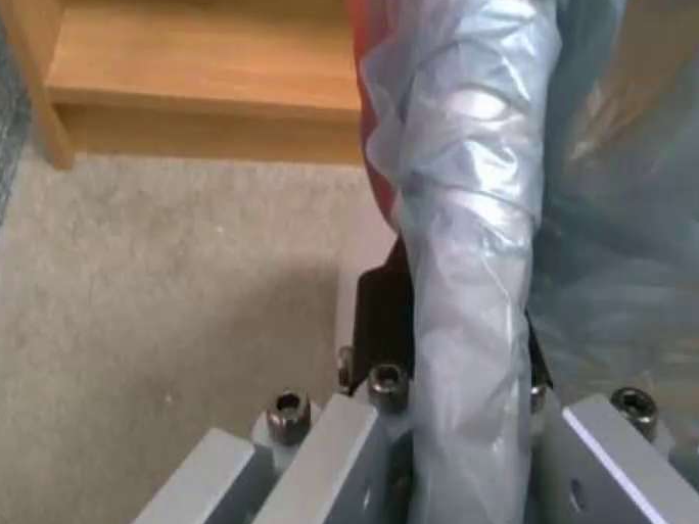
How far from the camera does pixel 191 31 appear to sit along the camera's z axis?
438 millimetres

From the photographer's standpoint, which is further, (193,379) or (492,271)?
(193,379)

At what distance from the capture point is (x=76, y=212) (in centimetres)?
42.2

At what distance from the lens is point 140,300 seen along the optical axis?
15.72 inches

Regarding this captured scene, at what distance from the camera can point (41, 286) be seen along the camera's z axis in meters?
0.392

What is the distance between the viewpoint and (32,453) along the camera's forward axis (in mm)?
344

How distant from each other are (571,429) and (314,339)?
0.332 metres

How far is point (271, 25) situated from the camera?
460 millimetres

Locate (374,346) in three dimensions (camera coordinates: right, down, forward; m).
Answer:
(0.006, 0.015, 0.115)

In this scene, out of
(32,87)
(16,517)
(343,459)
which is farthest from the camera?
(32,87)

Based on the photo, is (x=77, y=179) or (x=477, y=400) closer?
(x=477, y=400)

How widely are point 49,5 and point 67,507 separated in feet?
0.910

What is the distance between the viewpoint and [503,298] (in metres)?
0.092

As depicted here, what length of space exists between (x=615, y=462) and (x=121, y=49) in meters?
0.437

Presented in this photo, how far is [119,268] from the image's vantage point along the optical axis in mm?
408

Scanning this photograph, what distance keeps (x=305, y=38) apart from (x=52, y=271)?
0.254 m

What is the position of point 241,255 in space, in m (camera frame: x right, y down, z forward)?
(-0.090, -0.004, 0.429)

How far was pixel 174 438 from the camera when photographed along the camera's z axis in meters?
0.360

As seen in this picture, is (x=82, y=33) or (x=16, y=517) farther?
(x=82, y=33)

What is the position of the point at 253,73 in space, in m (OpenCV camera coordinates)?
(-0.081, -0.121, 0.430)

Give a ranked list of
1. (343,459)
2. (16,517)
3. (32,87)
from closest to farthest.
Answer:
(343,459) < (16,517) < (32,87)

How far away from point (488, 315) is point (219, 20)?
42.3 cm

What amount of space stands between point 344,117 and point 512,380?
1.186 ft
